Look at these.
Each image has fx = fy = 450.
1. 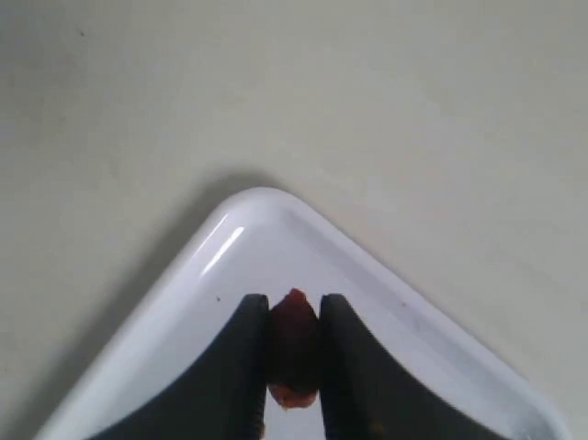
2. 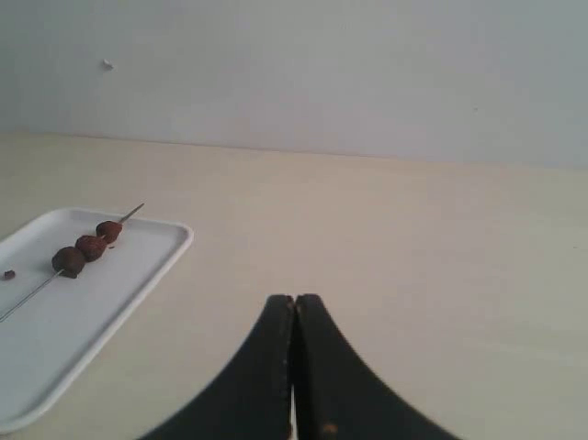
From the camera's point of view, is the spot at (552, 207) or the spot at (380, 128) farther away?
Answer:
the spot at (380, 128)
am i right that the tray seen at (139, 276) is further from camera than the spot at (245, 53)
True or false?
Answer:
false
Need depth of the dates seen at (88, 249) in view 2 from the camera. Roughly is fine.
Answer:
457 millimetres
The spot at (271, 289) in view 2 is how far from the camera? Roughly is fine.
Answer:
425 millimetres
